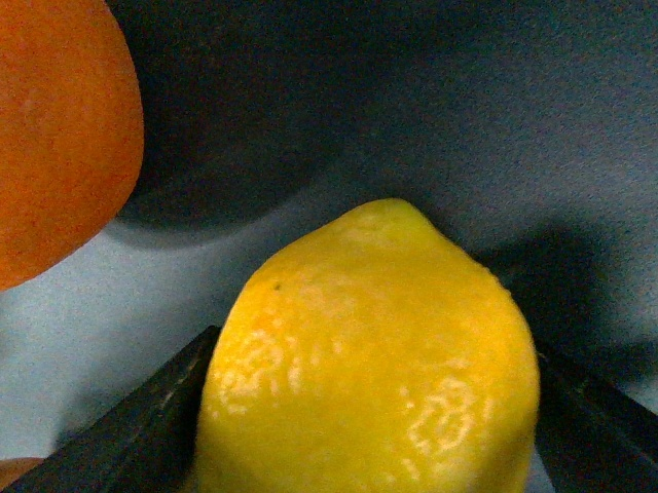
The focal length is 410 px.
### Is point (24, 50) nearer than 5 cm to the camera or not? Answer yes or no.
no

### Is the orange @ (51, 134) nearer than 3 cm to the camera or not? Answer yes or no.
no

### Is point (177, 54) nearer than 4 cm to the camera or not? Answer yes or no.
no

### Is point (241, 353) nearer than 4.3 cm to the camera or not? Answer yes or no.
no

